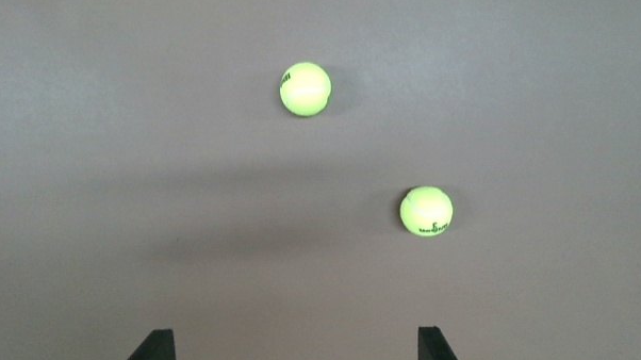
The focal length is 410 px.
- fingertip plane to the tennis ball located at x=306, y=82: 37.1 cm
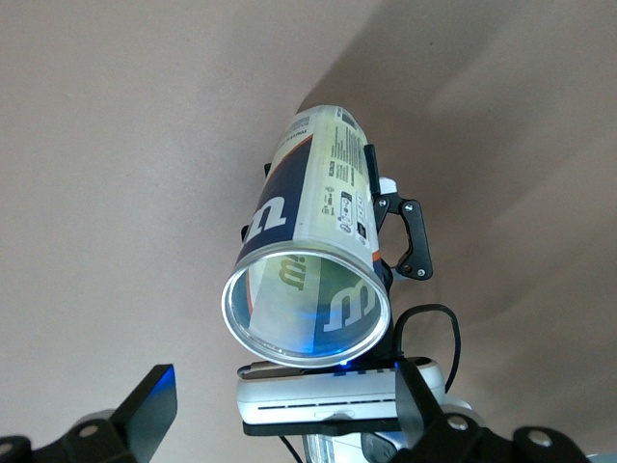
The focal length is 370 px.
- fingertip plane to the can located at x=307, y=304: 4.4 cm
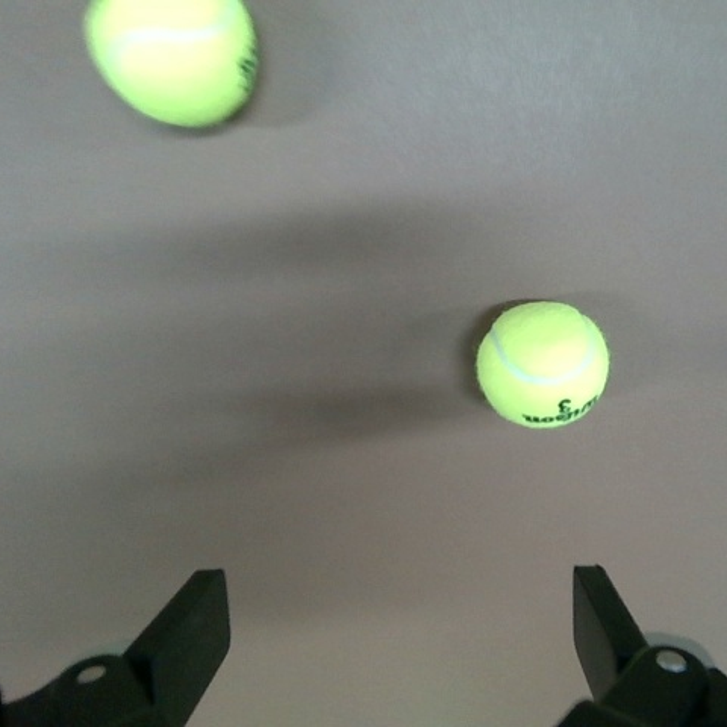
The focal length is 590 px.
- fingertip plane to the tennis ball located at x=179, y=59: 9.7 cm
